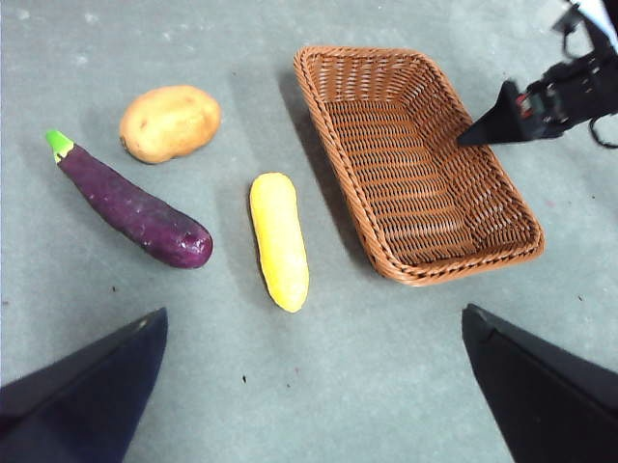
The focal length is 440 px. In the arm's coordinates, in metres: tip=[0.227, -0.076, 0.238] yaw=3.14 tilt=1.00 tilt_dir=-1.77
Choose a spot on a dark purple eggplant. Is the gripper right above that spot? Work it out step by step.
Dark purple eggplant: pixel (130, 204)
Going straight down, the gripper lands at: (224, 448)
Error right in the picture ≈ -0.099 m
Error up in the picture ≈ 0.166 m
Picture right, in the arm's axes = (cos(yaw), sin(yaw)) = (cos(3.14), sin(3.14)) = (-1.000, 0.002)
Picture up, in the arm's axes = (-sin(yaw), cos(yaw)) = (-0.002, -1.000)
Move = error right × picture right + error up × picture up = -0.099 × (-1.000, 0.002) + 0.166 × (-0.002, -1.000) = (0.099, -0.166) m
New position = tip + move = (0.227, -0.076) + (0.099, -0.166) = (0.326, -0.242) m
Distance to move = √(0.099² + (-0.166)²) = 0.193 m
Lined up (within 0.02 m)? 0.193 ≥ 0.02, so no
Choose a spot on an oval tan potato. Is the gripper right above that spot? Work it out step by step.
Oval tan potato: pixel (169, 122)
Going straight down, the gripper lands at: (224, 448)
Error right in the picture ≈ -0.084 m
Error up in the picture ≈ 0.248 m
Picture right, in the arm's axes = (cos(yaw), sin(yaw)) = (cos(3.14), sin(3.14)) = (-1.000, 0.002)
Picture up, in the arm's axes = (-sin(yaw), cos(yaw)) = (-0.002, -1.000)
Move = error right × picture right + error up × picture up = -0.084 × (-1.000, 0.002) + 0.248 × (-0.002, -1.000) = (0.084, -0.248) m
New position = tip + move = (0.227, -0.076) + (0.084, -0.248) = (0.311, -0.324) m
Distance to move = √(0.084² + (-0.248)²) = 0.262 m
Lined up (within 0.02 m)? 0.262 ≥ 0.02, so no
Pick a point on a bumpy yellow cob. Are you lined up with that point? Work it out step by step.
Bumpy yellow cob: pixel (279, 240)
Going straight down, the gripper lands at: (224, 448)
Error right in the picture ≈ 0.023 m
Error up in the picture ≈ 0.155 m
Picture right, in the arm's axes = (cos(yaw), sin(yaw)) = (cos(3.14), sin(3.14)) = (-1.000, 0.002)
Picture up, in the arm's axes = (-sin(yaw), cos(yaw)) = (-0.002, -1.000)
Move = error right × picture right + error up × picture up = 0.023 × (-1.000, 0.002) + 0.155 × (-0.002, -1.000) = (-0.023, -0.155) m
New position = tip + move = (0.227, -0.076) + (-0.023, -0.155) = (0.204, -0.231) m
Distance to move = √((-0.023)² + (-0.155)²) = 0.157 m
Lined up (within 0.02 m)? 0.157 ≥ 0.02, so no
